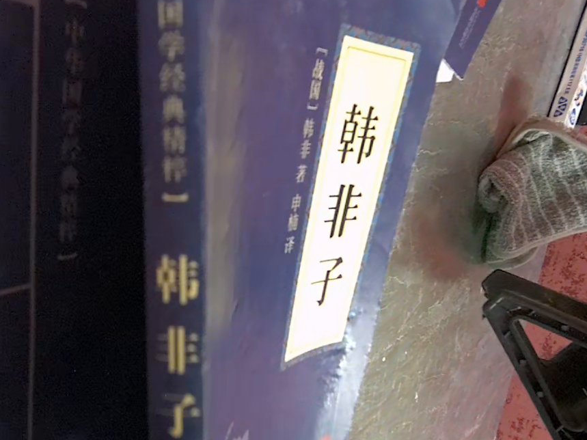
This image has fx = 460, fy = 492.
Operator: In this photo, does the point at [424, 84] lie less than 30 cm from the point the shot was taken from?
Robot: yes
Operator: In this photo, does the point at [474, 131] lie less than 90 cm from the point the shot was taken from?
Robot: yes
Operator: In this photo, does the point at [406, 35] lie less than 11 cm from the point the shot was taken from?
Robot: no
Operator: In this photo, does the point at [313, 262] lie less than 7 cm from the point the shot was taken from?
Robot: no
